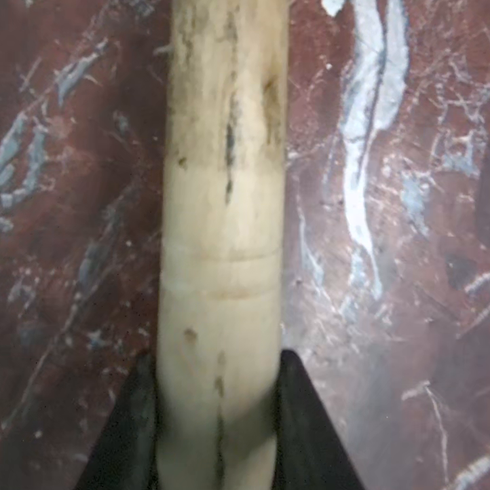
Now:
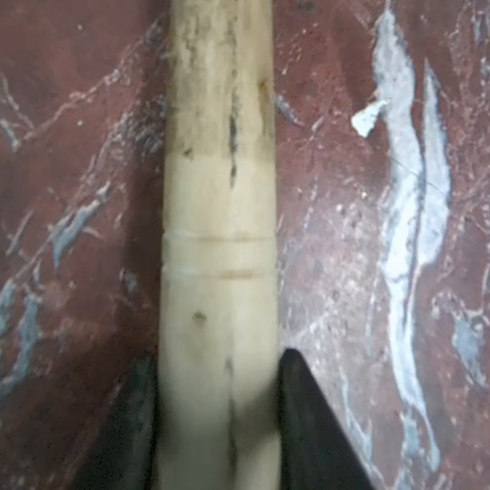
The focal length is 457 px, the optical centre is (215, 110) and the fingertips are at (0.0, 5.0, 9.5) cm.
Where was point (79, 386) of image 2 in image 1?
[77, 201]
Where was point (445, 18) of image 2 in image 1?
out of view
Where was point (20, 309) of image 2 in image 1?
[30, 136]
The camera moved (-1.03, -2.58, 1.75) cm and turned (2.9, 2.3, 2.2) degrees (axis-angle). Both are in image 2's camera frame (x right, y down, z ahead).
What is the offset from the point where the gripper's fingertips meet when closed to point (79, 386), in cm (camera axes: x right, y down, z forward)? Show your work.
Match in image 1: (77, 201)
Lens distortion: small
Without the rotation = (77, 201) rotated by (-2.9, -2.3, -2.2) degrees = (59, 232)
Parallax in y = 232 - 386 = -154 px
Pixels from centre = 232 - 110 = 122 px
Depth = (focal length * move down - pixels from centre * move ahead) / parallax = (457 * (-2.58) - 122 * 1.75) / (-154) = (-1179.06 - 213.5) / (-154) = -1392.56 / (-154) = 9.0 cm
Right of the camera ≈ -2.7 cm
Down from the camera ≈ 5.1 cm
From the fingertips = (right, down, depth) - fingertips = (-2.7, 5.1, 9.0) - (0.0, 5.0, 9.5) = (-2.7, 0.1, -0.5) cm
Would closing now pinch that exact spot? maybe
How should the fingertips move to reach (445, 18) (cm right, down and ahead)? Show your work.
Match in image 1: out of view, so can't triangulate
Estimated depth ≈ 12.3 cm
Right of the camera ≈ 6.2 cm
Down from the camera ≈ -2.3 cm
From the fingertips = (right, down, depth) - fingertips = (6.2, -2.3, 12.3) - (0.0, 5.0, 9.5) = (6.2, -7.3, 2.8) cm
Would closing now pinch that exact spot? no
